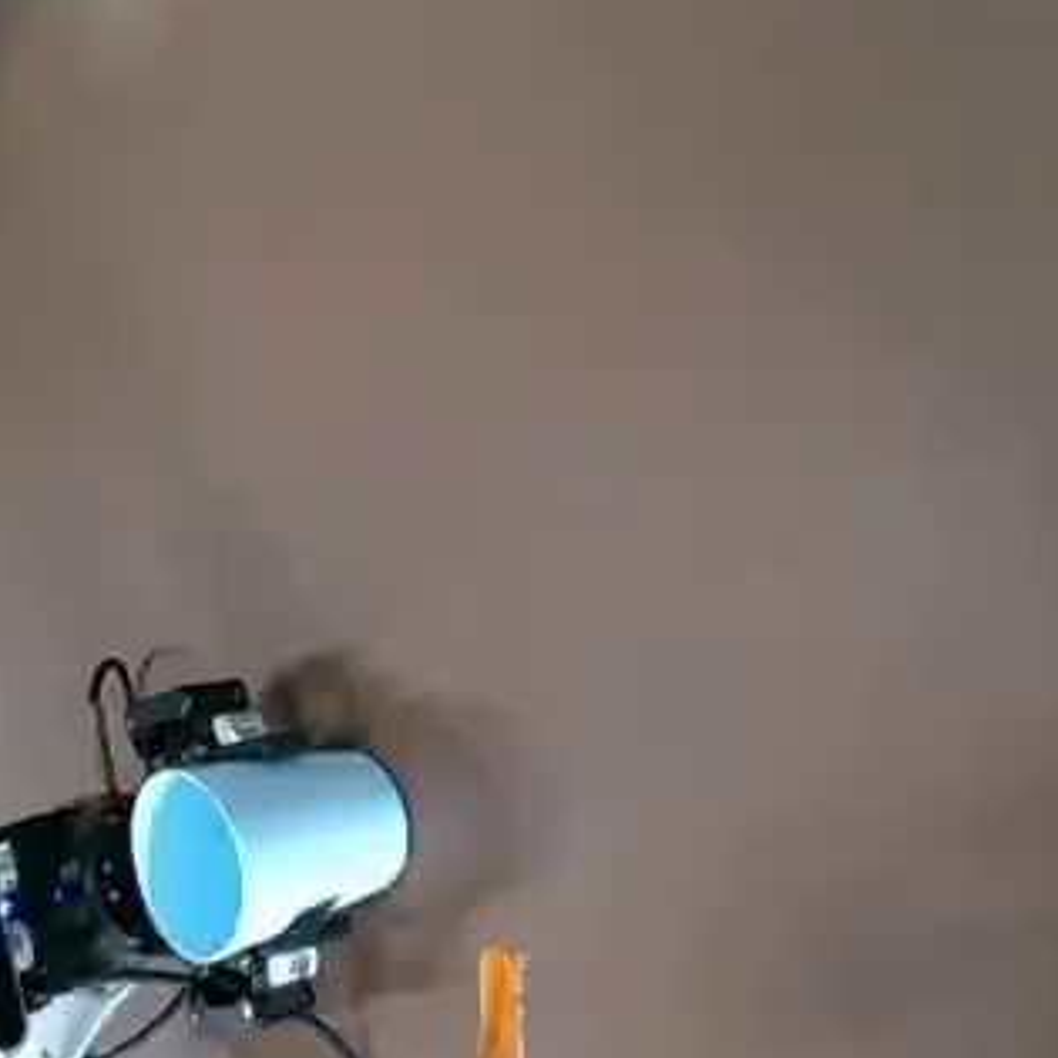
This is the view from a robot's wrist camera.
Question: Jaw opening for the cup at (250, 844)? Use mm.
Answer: I'd put it at 61 mm.

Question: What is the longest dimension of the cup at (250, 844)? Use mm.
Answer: close to 105 mm

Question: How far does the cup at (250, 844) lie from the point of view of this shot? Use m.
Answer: I'd estimate 0.448 m.

